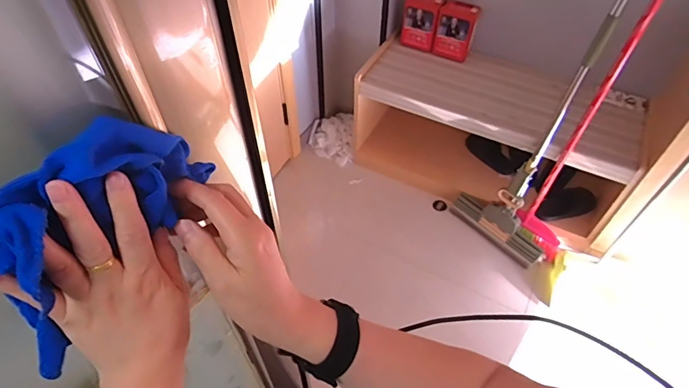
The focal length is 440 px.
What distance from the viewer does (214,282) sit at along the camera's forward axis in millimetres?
318

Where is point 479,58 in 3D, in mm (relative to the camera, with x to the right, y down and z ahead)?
(521, -525, 1696)

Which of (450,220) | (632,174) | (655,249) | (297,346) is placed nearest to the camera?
(297,346)

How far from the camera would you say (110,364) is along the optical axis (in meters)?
0.307

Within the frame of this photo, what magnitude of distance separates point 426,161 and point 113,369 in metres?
1.537

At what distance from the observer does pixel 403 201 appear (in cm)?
181.5

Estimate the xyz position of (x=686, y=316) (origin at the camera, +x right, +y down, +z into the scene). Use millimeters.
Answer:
(1130, 403, 1448)

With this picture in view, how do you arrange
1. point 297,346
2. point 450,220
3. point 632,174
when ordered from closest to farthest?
point 297,346
point 632,174
point 450,220

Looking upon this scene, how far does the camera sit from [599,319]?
59.87 inches

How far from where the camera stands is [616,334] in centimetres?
152.8

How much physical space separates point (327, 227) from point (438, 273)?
1.506 feet

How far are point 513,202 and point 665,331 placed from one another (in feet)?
2.167

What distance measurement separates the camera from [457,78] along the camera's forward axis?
5.257 feet

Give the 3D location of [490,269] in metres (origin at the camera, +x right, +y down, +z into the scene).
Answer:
(0.525, 0.271, 1.573)

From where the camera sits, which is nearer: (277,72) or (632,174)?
(632,174)

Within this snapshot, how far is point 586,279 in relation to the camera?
5.016 ft

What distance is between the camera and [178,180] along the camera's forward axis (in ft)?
1.061

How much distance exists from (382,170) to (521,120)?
64.8 centimetres

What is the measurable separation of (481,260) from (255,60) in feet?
3.592

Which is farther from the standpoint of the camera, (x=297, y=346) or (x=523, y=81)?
(x=523, y=81)

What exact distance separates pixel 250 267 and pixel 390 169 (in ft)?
5.234

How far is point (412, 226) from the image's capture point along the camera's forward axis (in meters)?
1.710

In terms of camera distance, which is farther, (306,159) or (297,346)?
(306,159)
